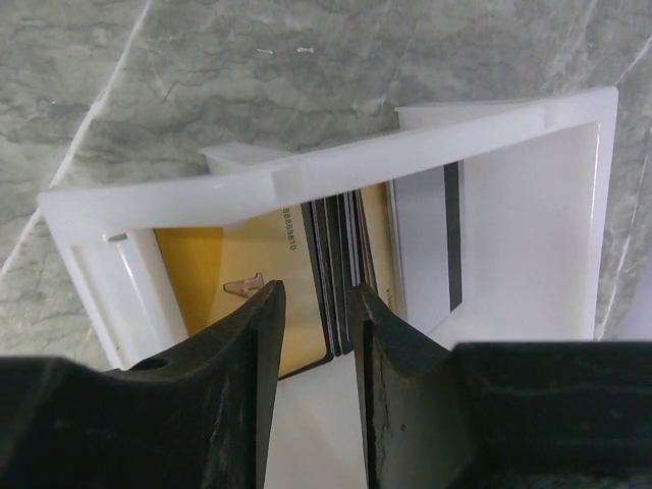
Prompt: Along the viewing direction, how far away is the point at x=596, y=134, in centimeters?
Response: 13.7 centimeters

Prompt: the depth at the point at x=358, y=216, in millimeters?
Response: 168 millimeters

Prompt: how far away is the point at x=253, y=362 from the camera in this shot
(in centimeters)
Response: 10.5 centimeters

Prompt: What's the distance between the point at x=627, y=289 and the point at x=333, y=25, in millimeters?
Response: 333 millimeters

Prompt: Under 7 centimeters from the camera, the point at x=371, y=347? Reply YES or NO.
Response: NO

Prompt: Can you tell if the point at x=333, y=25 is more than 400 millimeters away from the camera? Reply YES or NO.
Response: NO

